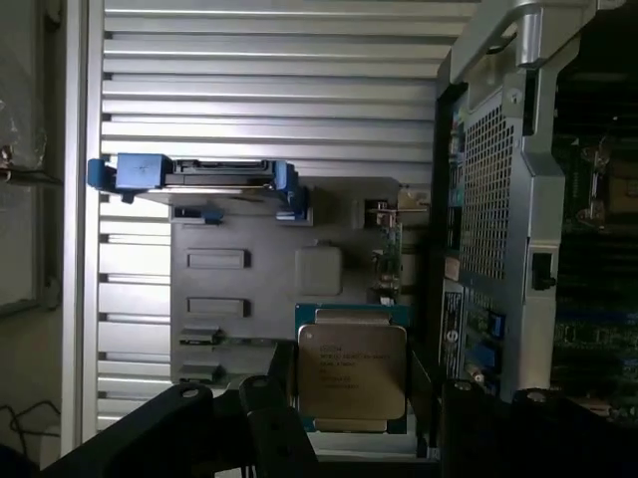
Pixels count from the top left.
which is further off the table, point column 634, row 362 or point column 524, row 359 point column 524, row 359
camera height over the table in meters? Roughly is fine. 0.37
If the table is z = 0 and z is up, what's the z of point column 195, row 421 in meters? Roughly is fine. 0.28
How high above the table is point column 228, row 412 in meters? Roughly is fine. 0.28
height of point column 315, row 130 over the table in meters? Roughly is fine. 0.00
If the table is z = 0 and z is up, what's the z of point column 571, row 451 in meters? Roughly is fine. 0.29
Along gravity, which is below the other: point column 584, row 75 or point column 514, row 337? point column 584, row 75
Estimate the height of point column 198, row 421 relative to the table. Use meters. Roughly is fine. 0.28
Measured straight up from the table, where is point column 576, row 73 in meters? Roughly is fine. 0.02
